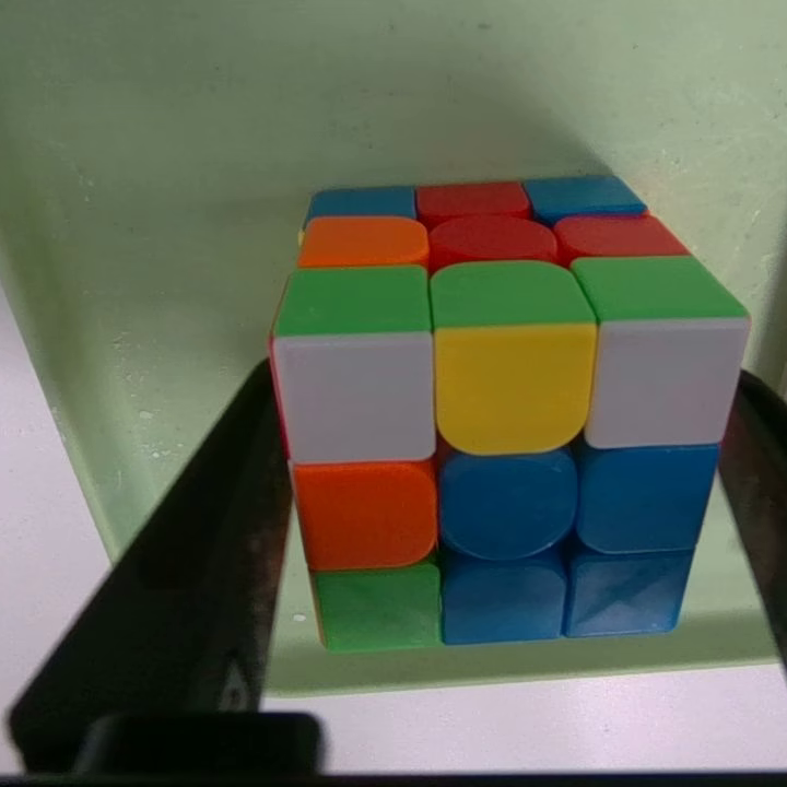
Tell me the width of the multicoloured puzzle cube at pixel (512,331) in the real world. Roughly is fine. Around 53 mm
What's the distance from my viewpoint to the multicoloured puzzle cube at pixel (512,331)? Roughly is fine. Around 78 mm
